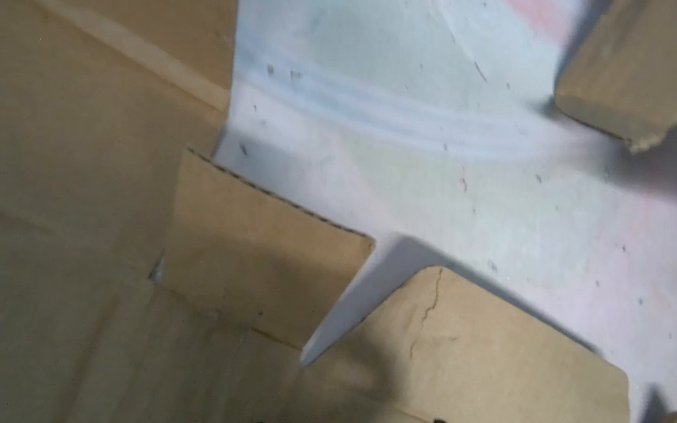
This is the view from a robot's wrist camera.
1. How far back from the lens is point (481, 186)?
approximately 0.137 meters
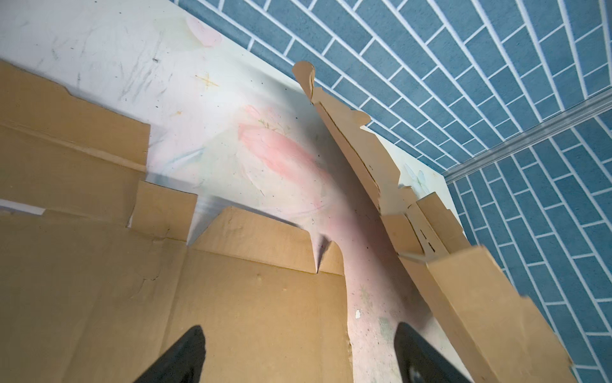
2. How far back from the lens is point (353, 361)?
approximately 0.269 meters
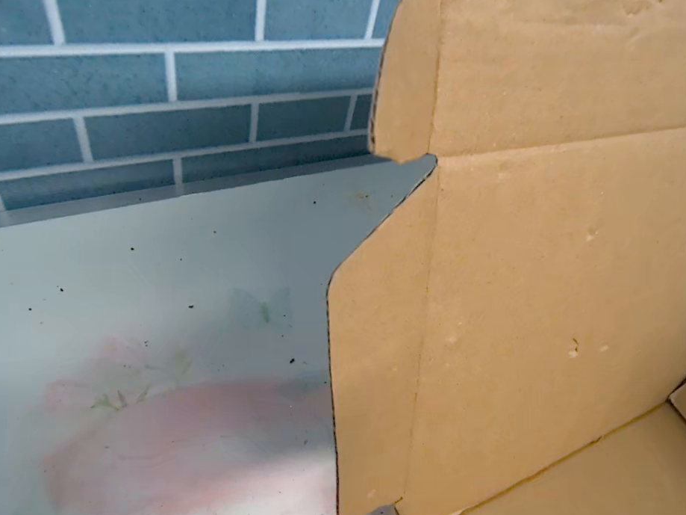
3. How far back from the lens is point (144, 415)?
approximately 0.301 meters
